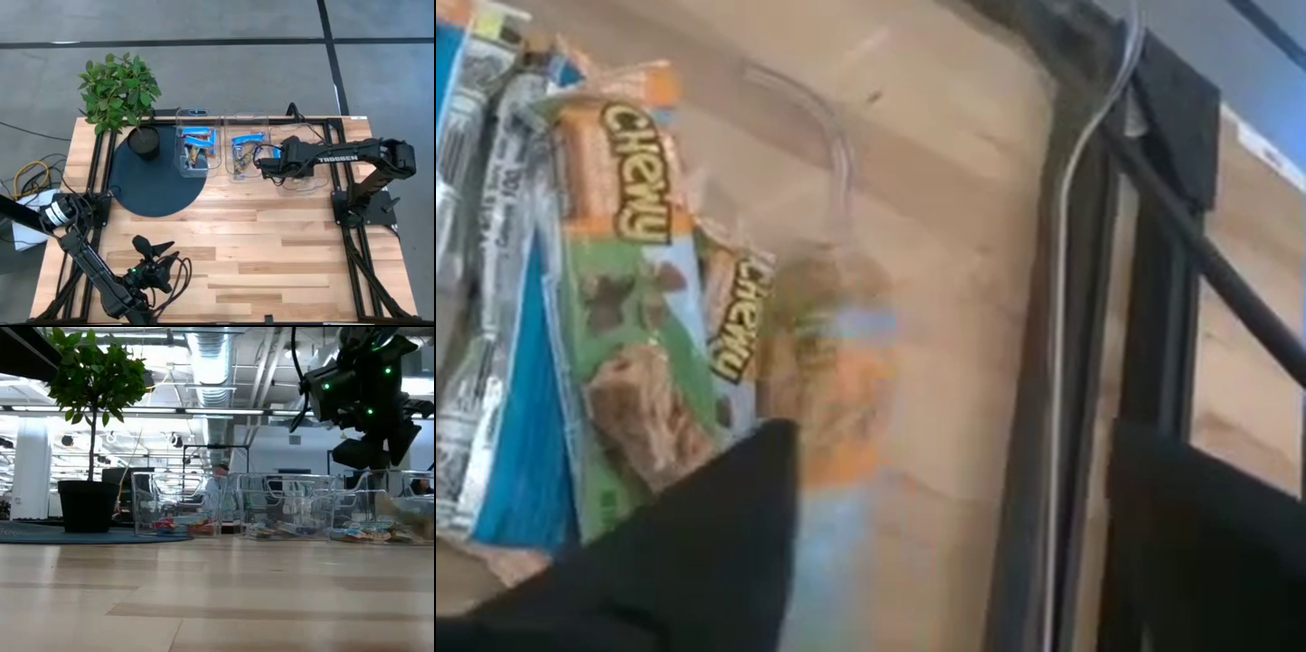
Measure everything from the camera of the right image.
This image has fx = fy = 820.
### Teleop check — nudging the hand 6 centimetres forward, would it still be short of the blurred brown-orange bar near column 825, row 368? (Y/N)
Y.

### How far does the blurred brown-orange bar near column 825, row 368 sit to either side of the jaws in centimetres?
Left 2.6 centimetres.

